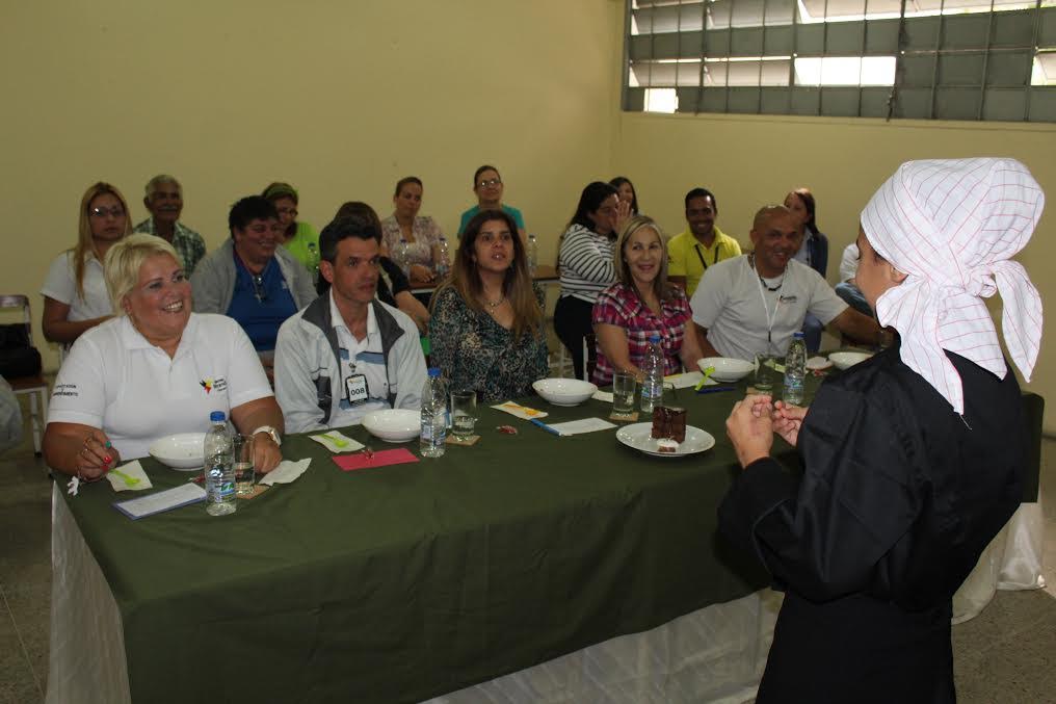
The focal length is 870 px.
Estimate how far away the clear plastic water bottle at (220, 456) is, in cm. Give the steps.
Opposite edges: (218, 410), (220, 516)
Physical size ~ 23.9 cm
Size in pixels = sqrt((220 - 218)**2 + (516 - 410)**2) = 106 px
Depth = focal length * physical size / size in pixels = 870 * 23.9 / 106 = 196.2 cm
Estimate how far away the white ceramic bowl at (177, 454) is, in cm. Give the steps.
Opposite edges: (148, 452), (204, 452)
Physical size ~ 14.0 cm
Size in pixels = 204 - 148 = 56 px
Depth = focal length * physical size / size in pixels = 870 * 14.0 / 56 = 217.5 cm
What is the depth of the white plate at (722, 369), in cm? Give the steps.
Opposite edges: (698, 365), (754, 369)
Physical size ~ 21.2 cm
Size in pixels = sqrt((754 - 698)**2 + (369 - 365)**2) = 56 px
Depth = focal length * physical size / size in pixels = 870 * 21.2 / 56 = 329.4 cm
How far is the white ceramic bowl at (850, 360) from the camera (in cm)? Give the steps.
Opposite edges: (828, 356), (872, 356)
Physical size ~ 18.3 cm
Size in pixels = 872 - 828 = 44 px
Depth = focal length * physical size / size in pixels = 870 * 18.3 / 44 = 361.8 cm
